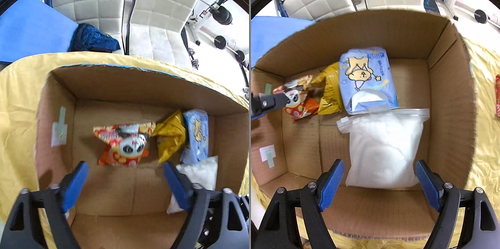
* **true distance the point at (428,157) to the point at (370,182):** 105 mm.
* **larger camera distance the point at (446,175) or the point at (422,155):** The point at (422,155).
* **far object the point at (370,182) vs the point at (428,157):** The point at (428,157).
